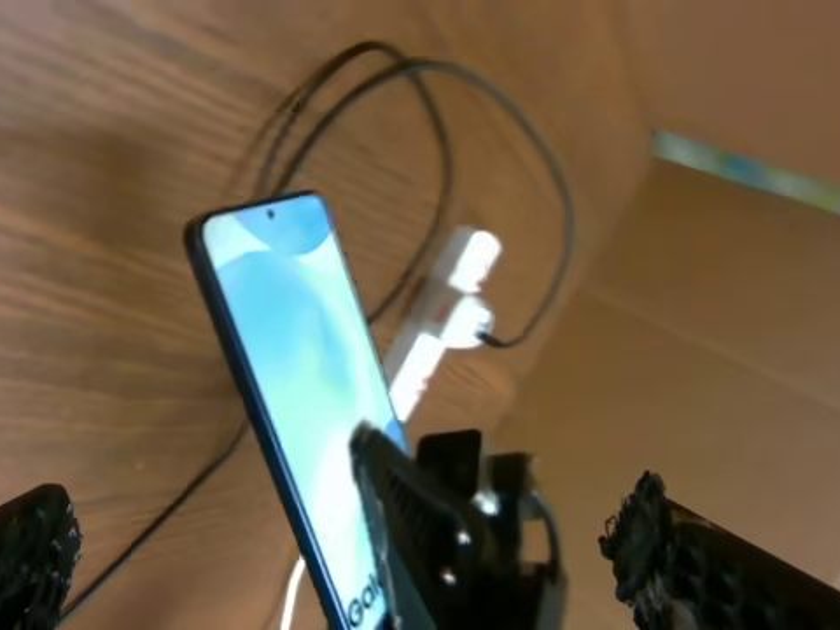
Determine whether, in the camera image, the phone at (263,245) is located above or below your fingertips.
Above.
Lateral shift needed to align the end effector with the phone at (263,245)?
Left: 3.1 cm.
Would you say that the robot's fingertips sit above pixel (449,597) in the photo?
Yes.
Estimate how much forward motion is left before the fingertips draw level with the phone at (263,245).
11.3 cm.
